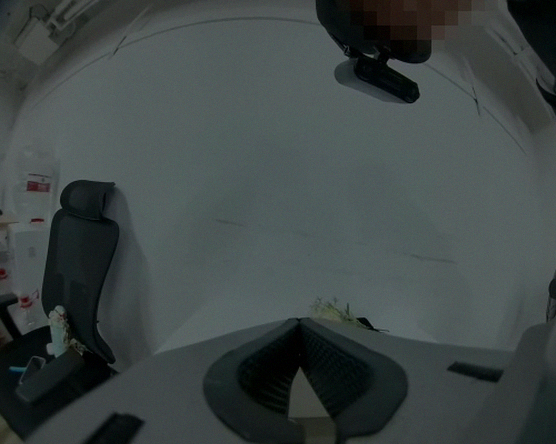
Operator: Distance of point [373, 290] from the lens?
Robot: Roughly 0.533 metres
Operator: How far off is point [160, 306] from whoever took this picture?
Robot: Roughly 0.573 metres
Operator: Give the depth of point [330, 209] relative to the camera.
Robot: Roughly 0.556 metres
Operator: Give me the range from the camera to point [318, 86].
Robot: Roughly 0.575 metres
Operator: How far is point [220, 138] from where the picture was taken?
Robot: Roughly 0.587 metres
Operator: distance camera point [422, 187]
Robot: Roughly 0.538 metres
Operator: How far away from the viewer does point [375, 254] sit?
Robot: Roughly 0.540 metres
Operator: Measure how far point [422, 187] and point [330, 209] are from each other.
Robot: Roughly 0.415 metres
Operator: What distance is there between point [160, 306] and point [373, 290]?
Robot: Roughly 0.851 metres
